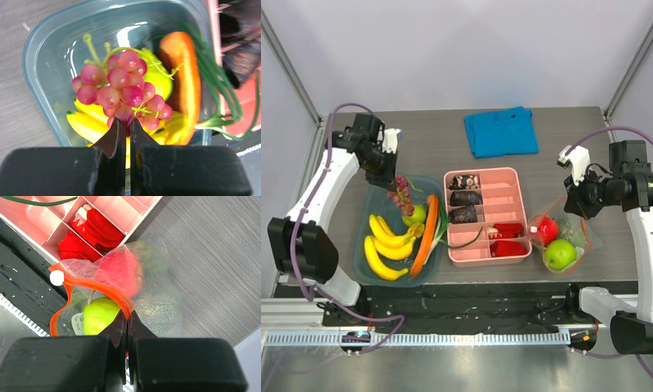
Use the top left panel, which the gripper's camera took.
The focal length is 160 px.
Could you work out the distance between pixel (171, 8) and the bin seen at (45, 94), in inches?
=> Approximately 7.8 inches
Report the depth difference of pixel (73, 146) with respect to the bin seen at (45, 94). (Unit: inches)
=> Approximately 2.1 inches
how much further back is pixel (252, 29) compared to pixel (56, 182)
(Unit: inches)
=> Approximately 7.0 inches
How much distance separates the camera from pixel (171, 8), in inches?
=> Approximately 8.0 inches
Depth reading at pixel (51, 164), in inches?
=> Approximately 1.2 inches
